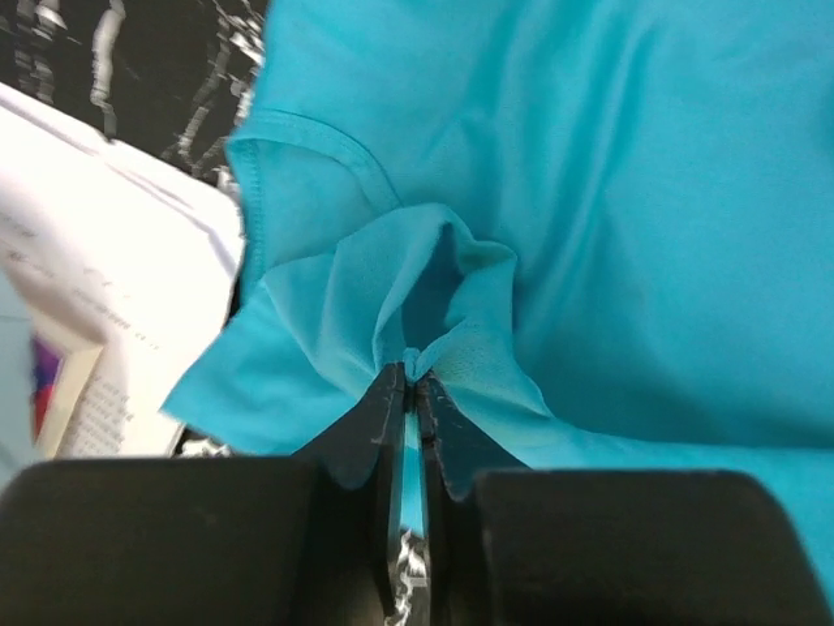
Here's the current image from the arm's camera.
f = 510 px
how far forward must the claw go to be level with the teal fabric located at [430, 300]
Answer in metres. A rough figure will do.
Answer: Around 0.07 metres to go.
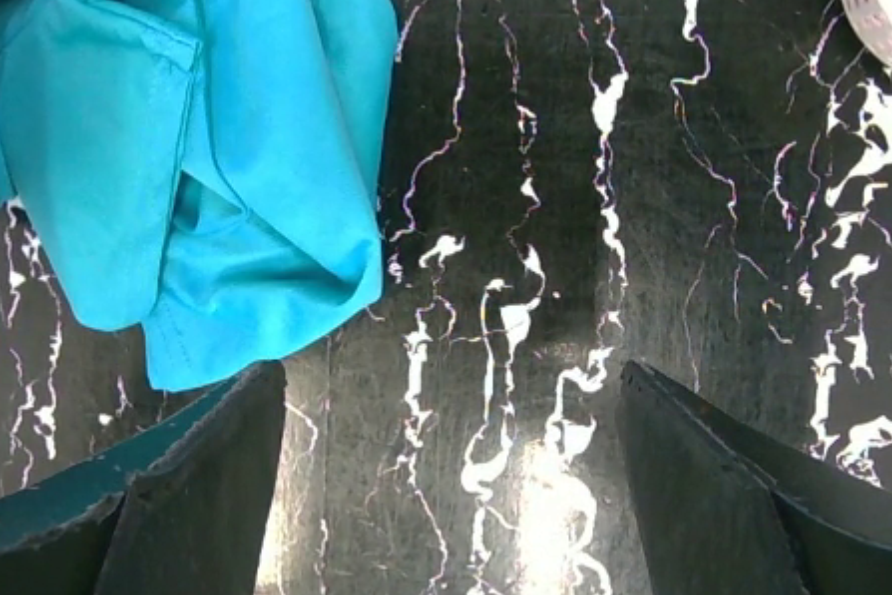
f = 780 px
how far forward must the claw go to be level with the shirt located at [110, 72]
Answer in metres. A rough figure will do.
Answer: Around 0.18 metres to go.
